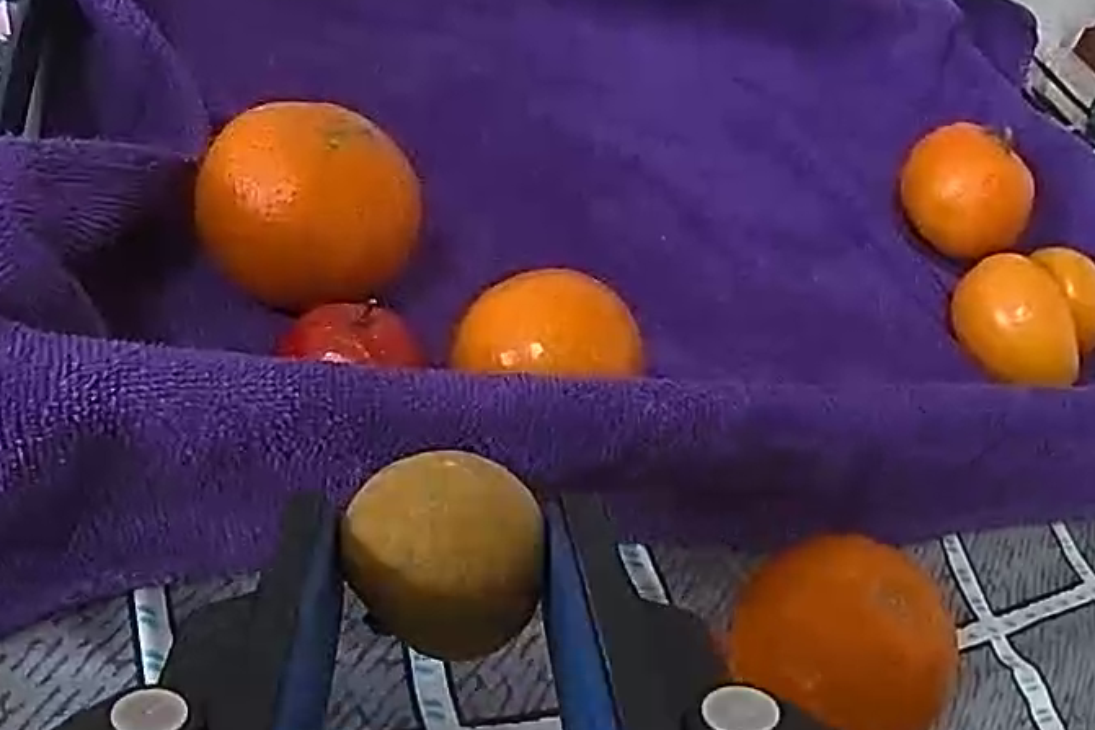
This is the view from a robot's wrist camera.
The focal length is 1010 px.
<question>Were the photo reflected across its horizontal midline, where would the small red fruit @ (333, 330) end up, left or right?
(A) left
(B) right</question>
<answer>A</answer>
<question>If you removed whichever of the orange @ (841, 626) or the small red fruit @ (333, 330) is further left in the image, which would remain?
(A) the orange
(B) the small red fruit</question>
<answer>A</answer>
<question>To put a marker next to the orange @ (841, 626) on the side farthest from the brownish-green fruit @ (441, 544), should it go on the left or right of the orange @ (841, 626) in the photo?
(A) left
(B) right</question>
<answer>B</answer>
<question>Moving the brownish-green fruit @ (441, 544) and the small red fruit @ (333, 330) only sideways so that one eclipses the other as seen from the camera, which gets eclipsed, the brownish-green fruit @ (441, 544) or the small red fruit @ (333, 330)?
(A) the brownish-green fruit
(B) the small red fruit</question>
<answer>B</answer>
